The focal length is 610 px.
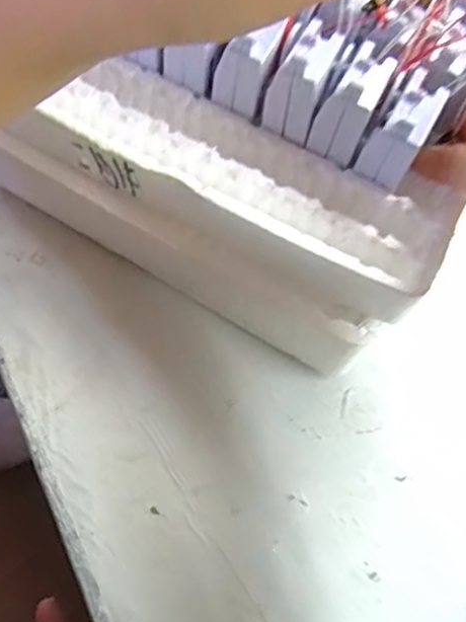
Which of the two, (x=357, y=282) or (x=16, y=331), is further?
(x=16, y=331)

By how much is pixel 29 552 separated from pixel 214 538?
78.0 cm

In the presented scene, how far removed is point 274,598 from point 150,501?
7.0cm

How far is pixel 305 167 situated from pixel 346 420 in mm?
130

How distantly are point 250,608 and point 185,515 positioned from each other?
0.162ft

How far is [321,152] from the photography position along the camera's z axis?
310 mm

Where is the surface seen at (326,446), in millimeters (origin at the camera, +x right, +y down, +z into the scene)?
(47, 68, 307)

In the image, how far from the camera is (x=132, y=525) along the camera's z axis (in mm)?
275

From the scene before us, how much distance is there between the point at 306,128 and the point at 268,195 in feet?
0.123

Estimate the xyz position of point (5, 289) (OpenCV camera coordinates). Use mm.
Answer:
(-121, -12, 321)

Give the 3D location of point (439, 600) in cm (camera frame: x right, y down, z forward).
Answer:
(9.4, 13.2, 27.9)

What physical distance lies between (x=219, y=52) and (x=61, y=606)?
42.3 centimetres

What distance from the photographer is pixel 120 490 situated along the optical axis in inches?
11.09

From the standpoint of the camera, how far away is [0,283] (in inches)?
12.69

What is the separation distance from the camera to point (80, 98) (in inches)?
12.12

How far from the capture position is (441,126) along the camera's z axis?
309 mm

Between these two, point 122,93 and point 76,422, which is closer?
point 76,422

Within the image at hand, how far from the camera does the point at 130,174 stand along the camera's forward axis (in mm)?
292

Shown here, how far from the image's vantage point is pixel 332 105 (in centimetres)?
28.6

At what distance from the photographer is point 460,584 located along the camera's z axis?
283 millimetres

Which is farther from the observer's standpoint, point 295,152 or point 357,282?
point 295,152
